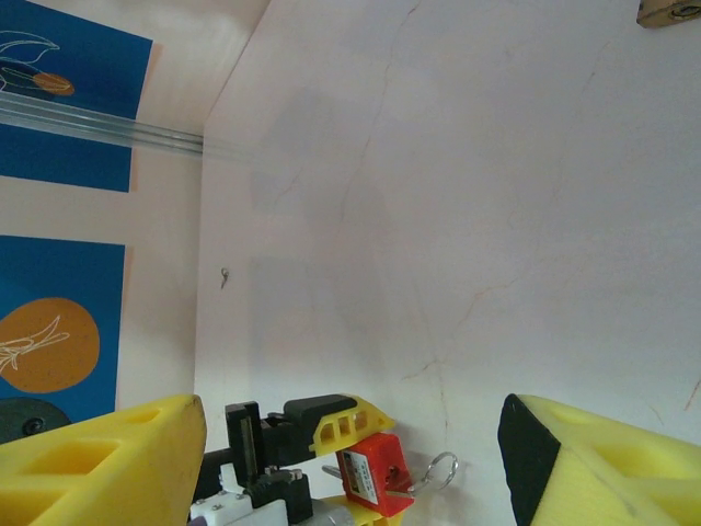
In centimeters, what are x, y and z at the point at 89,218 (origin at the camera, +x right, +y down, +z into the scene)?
(-49.0, -8.4, 80.8)

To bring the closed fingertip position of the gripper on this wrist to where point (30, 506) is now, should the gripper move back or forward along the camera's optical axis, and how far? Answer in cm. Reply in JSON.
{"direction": "back", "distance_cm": 3.4}

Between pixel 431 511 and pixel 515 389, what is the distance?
10.0cm

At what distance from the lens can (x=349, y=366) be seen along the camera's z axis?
339 mm

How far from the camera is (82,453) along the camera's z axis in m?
0.072

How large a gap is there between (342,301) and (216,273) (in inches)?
16.50

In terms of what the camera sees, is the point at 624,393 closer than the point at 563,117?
Yes

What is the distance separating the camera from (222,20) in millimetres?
620

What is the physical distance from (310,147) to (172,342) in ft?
1.866

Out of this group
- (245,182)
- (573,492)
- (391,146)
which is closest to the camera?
(573,492)

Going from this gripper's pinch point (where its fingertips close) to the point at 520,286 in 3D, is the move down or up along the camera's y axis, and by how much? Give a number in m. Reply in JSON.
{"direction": "up", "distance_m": 0.022}

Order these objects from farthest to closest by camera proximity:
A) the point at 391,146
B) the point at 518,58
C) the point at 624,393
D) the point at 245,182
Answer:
1. the point at 245,182
2. the point at 391,146
3. the point at 518,58
4. the point at 624,393

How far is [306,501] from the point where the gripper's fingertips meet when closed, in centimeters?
9.5

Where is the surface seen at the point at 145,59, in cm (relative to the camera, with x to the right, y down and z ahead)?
(-33.0, -33.0, 69.2)

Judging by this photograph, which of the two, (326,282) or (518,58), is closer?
(518,58)

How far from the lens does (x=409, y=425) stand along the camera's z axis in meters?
0.274

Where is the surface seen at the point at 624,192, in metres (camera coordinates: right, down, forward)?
(0.112, -0.029, 0.172)

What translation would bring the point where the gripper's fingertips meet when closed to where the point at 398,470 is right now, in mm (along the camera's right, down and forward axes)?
(26, 80, 141)

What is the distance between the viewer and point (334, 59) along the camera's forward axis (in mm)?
401

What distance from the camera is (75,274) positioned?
77.6 centimetres

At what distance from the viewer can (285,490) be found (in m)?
0.167

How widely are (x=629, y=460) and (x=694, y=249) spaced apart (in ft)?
0.378

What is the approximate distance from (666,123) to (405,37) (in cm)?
20.0

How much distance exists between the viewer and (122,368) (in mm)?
782

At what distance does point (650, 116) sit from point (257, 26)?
589 mm

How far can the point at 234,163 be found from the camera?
2.200 feet

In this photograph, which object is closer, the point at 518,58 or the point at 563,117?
the point at 563,117
